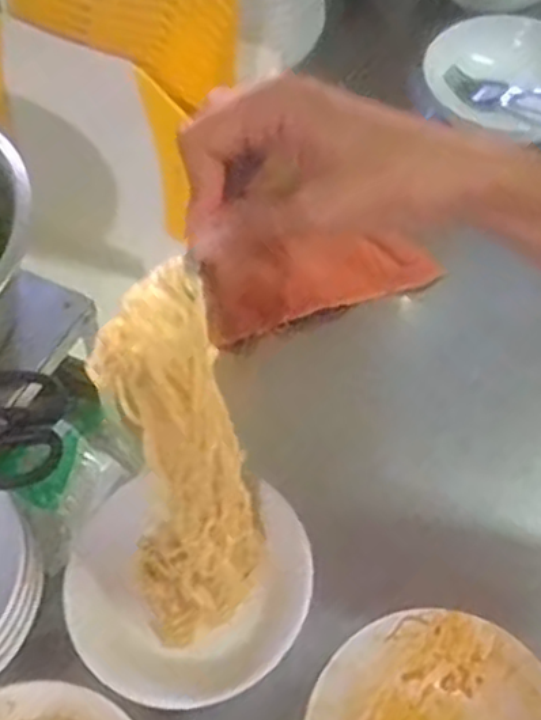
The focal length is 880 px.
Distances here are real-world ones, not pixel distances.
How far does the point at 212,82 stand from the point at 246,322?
0.649 feet

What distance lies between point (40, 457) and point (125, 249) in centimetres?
28.0

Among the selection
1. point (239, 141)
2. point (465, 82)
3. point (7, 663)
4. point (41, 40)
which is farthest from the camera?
point (465, 82)

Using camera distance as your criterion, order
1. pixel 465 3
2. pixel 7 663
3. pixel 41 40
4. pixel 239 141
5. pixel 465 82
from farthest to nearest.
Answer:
pixel 465 3
pixel 465 82
pixel 41 40
pixel 7 663
pixel 239 141

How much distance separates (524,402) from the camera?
0.70 m

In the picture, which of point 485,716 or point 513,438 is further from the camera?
point 513,438

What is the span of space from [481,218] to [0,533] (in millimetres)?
383

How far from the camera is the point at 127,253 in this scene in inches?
29.92

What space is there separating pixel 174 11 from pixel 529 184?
361mm

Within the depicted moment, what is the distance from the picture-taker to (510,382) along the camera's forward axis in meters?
0.70

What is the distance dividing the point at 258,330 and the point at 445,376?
6.30 inches

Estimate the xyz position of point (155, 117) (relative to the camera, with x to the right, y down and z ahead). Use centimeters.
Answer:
(-8.2, -17.4, 62.9)

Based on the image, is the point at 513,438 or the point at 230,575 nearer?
the point at 230,575

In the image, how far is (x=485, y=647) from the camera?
21.70 inches

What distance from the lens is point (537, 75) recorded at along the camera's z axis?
88.1cm

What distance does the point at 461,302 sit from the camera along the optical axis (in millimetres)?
718

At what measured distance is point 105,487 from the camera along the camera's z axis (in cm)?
66.2

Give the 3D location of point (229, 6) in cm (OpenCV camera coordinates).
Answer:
(-3.0, -25.9, 63.5)

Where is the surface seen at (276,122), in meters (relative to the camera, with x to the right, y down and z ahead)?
(0.003, -0.102, 0.375)

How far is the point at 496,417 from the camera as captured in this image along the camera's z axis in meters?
0.69

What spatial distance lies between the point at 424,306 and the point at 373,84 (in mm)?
529

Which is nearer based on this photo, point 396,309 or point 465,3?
point 396,309

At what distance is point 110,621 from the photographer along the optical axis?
23.05 inches
